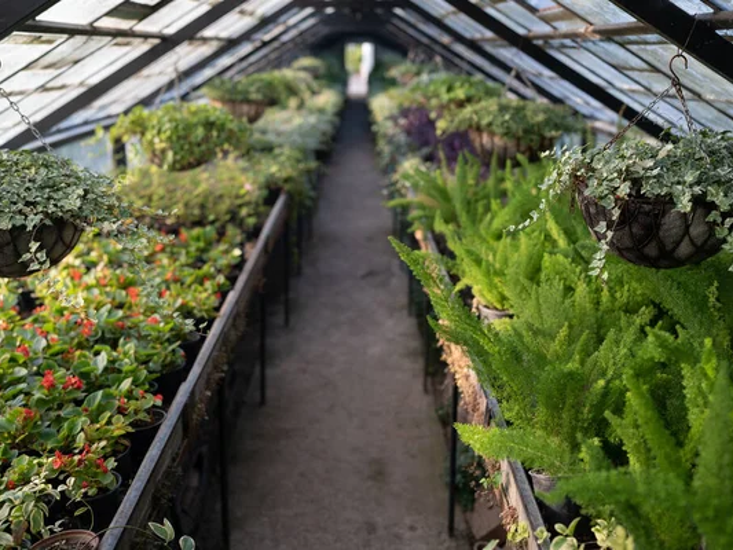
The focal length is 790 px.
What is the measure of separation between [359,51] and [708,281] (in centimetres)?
3486

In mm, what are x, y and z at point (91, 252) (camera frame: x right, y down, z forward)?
(-1400, -116, 4019)

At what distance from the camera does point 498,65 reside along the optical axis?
5861 mm

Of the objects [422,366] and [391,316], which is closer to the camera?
[422,366]

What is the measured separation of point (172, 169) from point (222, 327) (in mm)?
1210

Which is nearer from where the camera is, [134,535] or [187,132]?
[134,535]

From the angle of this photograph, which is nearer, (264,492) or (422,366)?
(264,492)

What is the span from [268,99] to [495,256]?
375cm

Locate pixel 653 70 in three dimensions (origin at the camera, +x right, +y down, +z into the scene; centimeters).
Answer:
(117, -83, 320)

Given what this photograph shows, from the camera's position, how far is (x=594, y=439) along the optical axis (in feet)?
5.53

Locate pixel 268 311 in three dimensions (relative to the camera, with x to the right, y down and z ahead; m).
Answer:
(-0.79, 0.29, 6.38)

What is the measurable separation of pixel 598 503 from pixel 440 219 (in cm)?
225

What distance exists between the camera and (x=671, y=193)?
168 centimetres

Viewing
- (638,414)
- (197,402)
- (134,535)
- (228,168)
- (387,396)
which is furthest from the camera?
(228,168)

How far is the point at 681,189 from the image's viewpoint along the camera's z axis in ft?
5.37

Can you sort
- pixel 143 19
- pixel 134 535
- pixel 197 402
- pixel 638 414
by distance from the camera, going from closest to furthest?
pixel 638 414 < pixel 134 535 < pixel 197 402 < pixel 143 19

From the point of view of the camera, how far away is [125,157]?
604cm

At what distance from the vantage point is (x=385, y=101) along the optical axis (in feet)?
40.4

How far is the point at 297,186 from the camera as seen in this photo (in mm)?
6255

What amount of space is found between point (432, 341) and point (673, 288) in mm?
2614

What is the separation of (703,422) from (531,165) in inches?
121

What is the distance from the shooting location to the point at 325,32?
1685 cm

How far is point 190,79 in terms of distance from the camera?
6.76m
